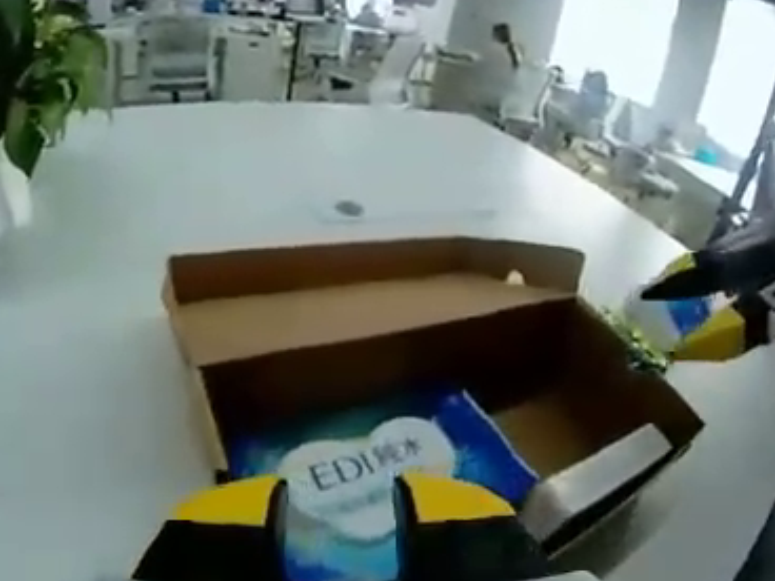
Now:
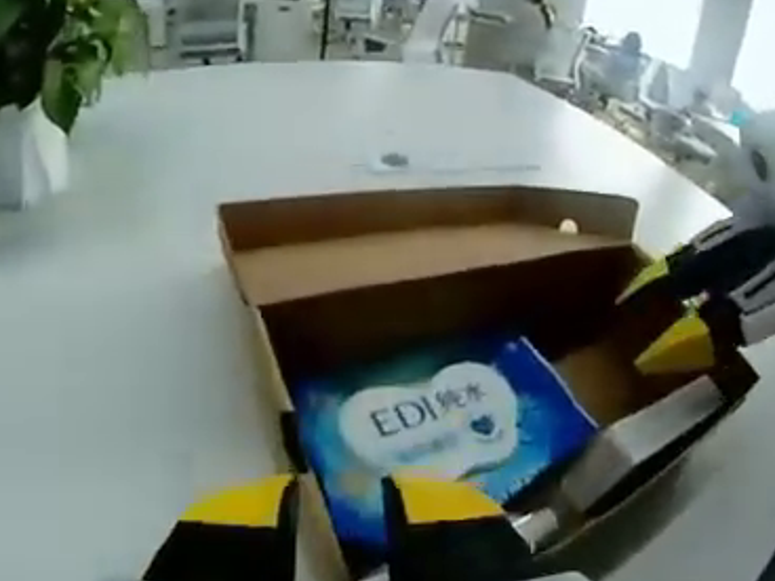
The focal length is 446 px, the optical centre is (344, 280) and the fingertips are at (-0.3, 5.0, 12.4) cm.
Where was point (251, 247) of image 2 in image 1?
[197, 300]
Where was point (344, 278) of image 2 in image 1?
[286, 335]
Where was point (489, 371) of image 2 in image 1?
[428, 425]
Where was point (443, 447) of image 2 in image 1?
[377, 500]
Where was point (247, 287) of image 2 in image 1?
[189, 344]
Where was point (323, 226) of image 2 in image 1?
[269, 279]
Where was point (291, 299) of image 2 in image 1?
[231, 359]
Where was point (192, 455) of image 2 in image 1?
[133, 501]
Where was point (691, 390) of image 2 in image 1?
[634, 439]
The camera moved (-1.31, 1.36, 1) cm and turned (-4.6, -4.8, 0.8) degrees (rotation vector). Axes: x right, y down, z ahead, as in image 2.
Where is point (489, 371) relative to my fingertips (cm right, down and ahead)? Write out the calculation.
Match in image 1: (428, 425)
Lens distortion: too large to triangulate
Depth by eye: about 26.9 cm
Right of the camera: about 9.2 cm
Down from the camera: about 5.8 cm
Offset = (right, down, depth) - fingertips = (9.2, 5.8, 26.9) - (-0.3, 5.0, 12.4) = (9.5, 0.8, 14.5) cm
Between the fingers? no
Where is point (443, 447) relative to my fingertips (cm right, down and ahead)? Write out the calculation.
Match in image 1: (377, 500)
Lens distortion: too large to triangulate
Depth by eye: about 22.1 cm
Right of the camera: about 5.2 cm
Down from the camera: about 8.9 cm
Offset = (right, down, depth) - fingertips = (5.2, 8.9, 22.1) - (-0.3, 5.0, 12.4) = (5.5, 3.9, 9.7) cm
Between the fingers? no
